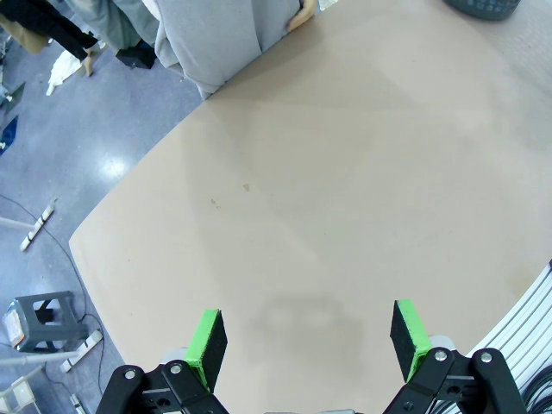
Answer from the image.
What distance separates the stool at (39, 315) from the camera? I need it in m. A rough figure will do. Somewhere near 1.39 m.
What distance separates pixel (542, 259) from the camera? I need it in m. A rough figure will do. Somewhere near 0.33 m.
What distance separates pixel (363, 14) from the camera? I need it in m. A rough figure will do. Somewhere near 0.49 m.
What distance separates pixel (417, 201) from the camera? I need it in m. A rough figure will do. Somewhere near 0.40 m.
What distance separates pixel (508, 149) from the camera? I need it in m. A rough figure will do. Somewhere near 0.38 m.
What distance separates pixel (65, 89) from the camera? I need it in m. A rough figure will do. Somewhere near 2.00 m.
